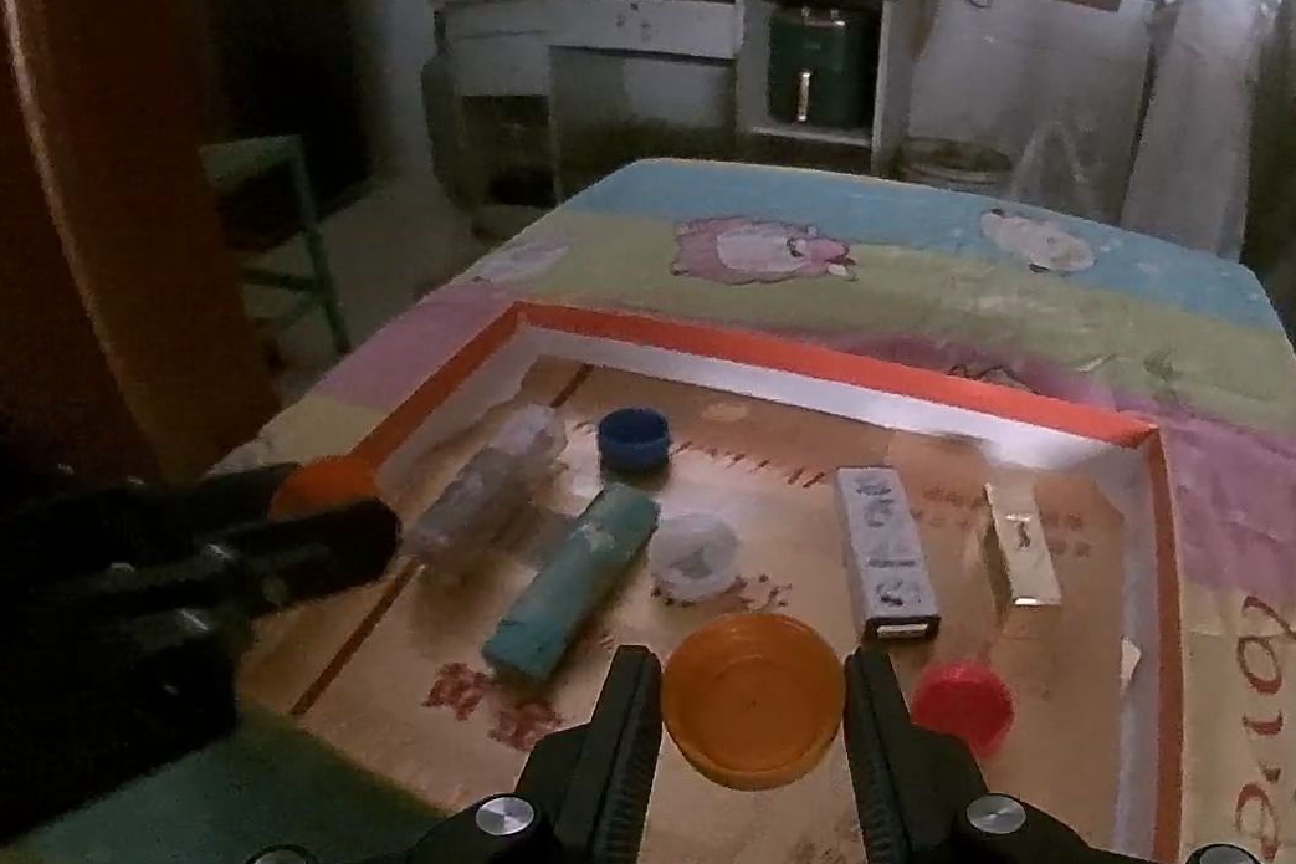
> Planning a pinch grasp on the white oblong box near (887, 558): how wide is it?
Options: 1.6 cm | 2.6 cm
2.6 cm
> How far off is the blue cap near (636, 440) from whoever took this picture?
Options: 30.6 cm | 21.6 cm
30.6 cm
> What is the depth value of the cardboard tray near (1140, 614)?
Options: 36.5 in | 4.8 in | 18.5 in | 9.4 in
9.4 in
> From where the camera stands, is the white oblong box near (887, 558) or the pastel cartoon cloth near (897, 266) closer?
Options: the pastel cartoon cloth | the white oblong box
the white oblong box
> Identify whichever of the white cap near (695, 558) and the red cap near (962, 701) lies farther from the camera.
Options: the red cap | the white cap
the white cap
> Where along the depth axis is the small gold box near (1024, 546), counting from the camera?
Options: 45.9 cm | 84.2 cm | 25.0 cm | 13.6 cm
25.0 cm
